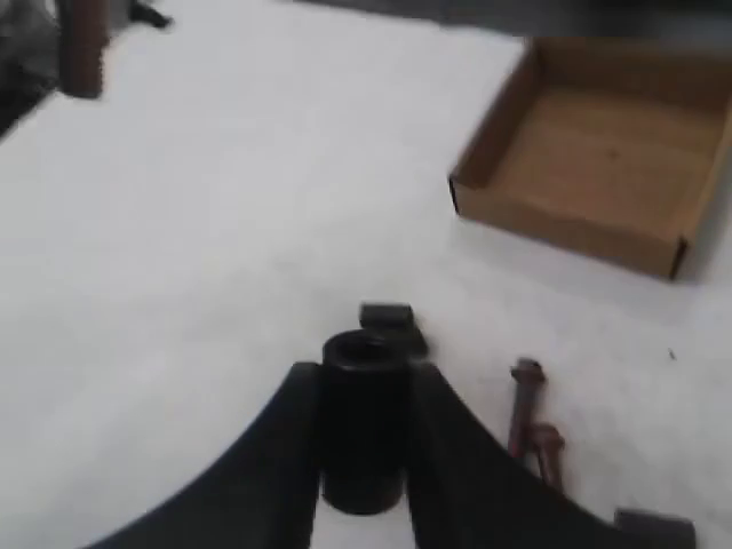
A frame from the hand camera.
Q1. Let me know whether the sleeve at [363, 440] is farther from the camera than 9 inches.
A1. No

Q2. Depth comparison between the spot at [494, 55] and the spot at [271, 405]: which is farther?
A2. The spot at [494, 55]

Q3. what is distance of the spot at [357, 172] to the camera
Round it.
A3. 19 inches

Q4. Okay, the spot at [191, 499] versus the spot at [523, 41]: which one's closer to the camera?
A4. The spot at [191, 499]

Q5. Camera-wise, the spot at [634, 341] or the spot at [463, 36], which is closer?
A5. The spot at [634, 341]

